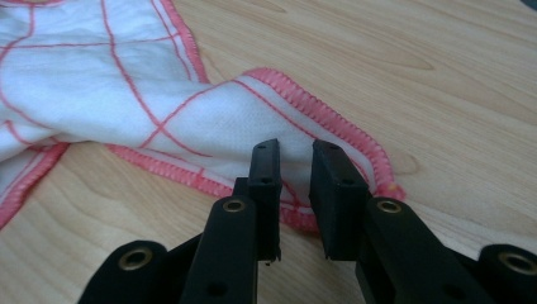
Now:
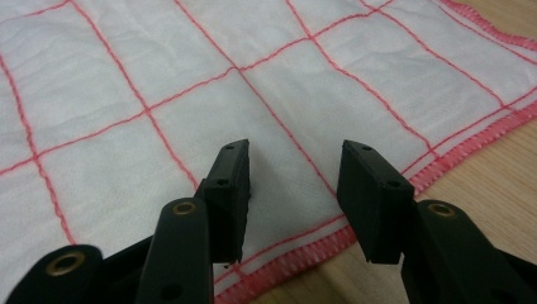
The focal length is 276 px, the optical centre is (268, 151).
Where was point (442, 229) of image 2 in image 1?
on the gripper
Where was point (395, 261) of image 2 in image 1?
on the gripper
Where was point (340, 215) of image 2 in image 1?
moved
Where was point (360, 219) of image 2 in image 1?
on the gripper
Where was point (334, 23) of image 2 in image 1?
hidden
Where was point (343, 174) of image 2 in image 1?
on the gripper
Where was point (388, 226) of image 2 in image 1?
on the gripper
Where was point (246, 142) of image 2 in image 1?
on the gripper
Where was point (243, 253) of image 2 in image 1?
on the gripper
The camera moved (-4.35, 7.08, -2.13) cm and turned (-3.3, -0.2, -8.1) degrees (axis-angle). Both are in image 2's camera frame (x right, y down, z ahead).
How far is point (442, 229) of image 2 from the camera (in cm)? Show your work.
Same point in image 1: it moves with the camera, so can't triangulate
Estimated depth ≈ 6.0 cm
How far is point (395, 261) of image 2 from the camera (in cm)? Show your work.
Same point in image 1: it moves with the camera, so can't triangulate
Estimated depth ≈ 7.2 cm
